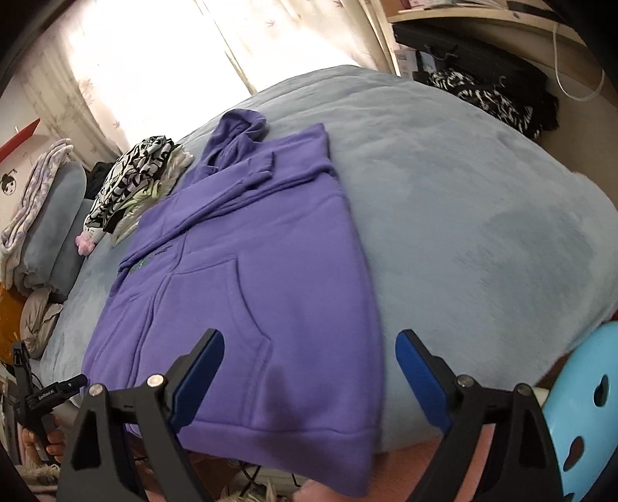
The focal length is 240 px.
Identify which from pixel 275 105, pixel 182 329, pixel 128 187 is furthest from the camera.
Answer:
pixel 275 105

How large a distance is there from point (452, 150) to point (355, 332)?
27.9 centimetres

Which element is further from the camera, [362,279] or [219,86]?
[219,86]

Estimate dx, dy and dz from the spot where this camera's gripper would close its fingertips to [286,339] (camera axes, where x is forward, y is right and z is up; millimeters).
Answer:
(35, -18, -16)

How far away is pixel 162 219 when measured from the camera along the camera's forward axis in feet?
1.383

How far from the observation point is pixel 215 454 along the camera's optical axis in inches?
5.10

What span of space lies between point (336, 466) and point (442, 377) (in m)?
0.088

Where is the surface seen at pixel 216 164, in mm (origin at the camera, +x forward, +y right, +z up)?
(531, -238, 259)

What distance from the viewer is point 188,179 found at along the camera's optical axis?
523mm

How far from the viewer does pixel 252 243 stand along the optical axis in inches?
10.78

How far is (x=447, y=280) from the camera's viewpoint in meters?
0.154

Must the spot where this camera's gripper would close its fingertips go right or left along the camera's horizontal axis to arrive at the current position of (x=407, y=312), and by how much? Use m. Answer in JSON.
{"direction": "right", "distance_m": 0.067}

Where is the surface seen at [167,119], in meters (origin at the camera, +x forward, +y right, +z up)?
(1.102, -0.915, 0.939)

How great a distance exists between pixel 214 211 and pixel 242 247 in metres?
0.134

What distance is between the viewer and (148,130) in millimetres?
1108

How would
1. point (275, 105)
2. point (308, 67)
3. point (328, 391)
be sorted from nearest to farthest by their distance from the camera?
point (328, 391)
point (275, 105)
point (308, 67)

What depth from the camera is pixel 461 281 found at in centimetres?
14.7

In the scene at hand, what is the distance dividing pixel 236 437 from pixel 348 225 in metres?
0.200

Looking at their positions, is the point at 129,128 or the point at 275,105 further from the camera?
the point at 129,128

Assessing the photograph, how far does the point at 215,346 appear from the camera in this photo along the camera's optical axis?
0.100 meters

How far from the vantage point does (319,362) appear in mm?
142

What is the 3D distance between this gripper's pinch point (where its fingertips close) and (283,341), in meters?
0.044

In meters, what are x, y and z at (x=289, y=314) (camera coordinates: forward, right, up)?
(0.179, -0.016, -0.038)

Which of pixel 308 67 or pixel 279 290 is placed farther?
pixel 308 67

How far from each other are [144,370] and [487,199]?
0.396 m

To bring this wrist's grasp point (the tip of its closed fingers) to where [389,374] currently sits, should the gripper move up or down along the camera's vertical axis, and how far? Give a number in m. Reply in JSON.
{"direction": "down", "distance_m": 0.030}

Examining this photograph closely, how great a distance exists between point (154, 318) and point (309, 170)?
0.942ft
